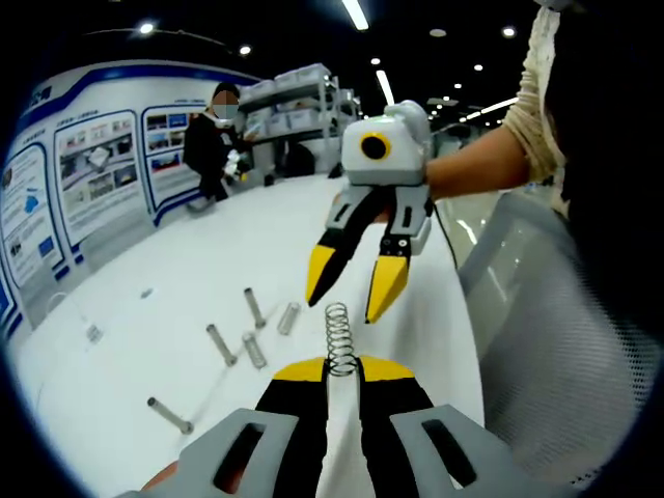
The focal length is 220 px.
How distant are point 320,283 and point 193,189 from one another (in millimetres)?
2608

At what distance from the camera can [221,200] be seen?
50.03 inches

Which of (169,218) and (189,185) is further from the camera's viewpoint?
(189,185)

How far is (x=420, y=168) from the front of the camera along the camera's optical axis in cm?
17.4

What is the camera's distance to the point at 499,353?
0.186 m

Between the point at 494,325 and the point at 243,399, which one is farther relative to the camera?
the point at 494,325

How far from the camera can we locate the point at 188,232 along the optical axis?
0.703 m

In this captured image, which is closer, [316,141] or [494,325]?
[494,325]

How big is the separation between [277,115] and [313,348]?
277.6cm

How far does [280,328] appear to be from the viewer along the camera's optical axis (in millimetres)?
254

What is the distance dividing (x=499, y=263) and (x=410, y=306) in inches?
6.08

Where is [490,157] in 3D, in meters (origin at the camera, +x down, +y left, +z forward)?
(-0.138, -0.218, 0.235)

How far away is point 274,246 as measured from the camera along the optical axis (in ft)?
1.635

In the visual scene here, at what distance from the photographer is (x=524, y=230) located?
222 mm

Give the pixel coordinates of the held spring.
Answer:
(339, 332)

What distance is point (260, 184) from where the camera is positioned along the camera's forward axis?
65.75 inches

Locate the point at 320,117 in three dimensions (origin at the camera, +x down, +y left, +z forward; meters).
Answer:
(-1.730, 0.212, 2.402)

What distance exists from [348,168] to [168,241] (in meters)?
0.793
